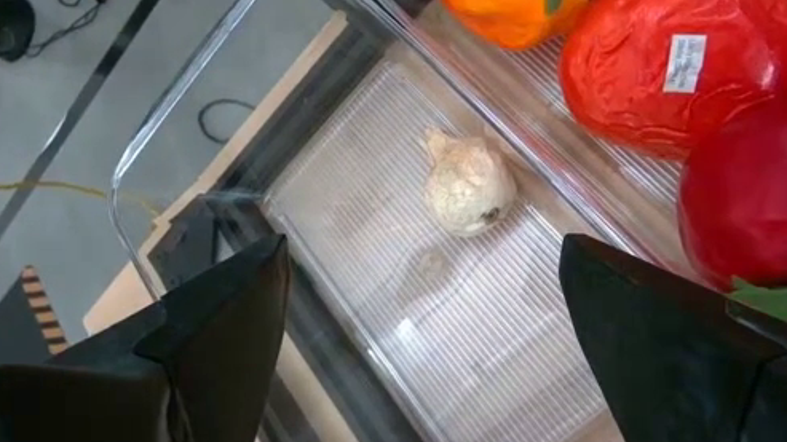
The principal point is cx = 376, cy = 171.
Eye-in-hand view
(1) Tell me the x, y, z offset in inches from the gripper's fingertips to the small garlic bulb, along camera axes x right, y down, z forward.
Solution: (1.2, -0.5, 4.9)
